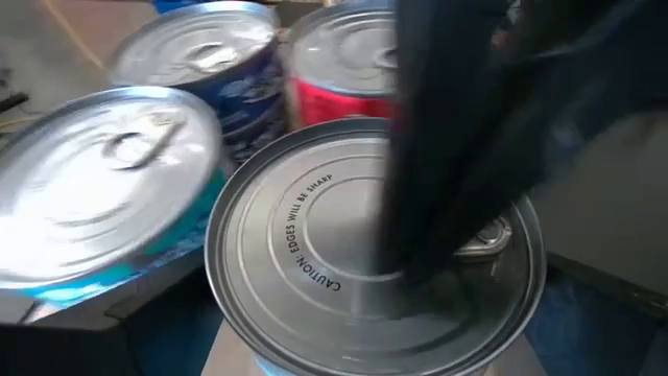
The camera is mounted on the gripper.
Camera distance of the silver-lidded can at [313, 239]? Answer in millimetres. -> 77 mm
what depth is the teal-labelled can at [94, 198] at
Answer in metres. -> 0.107 m
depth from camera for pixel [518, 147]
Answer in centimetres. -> 5.0 cm
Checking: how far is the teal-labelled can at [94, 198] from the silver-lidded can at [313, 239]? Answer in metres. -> 0.079 m
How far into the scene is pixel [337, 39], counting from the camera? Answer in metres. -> 0.151 m
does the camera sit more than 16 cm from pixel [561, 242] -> Yes
